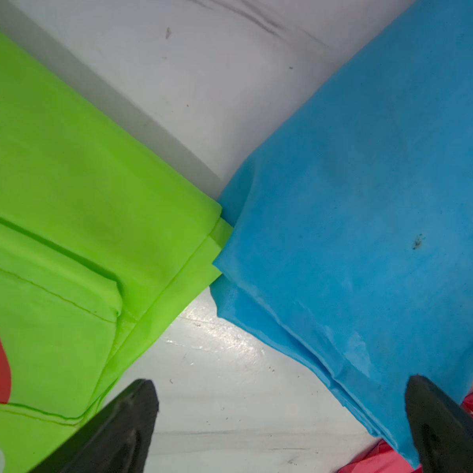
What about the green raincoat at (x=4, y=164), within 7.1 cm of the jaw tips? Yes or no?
no
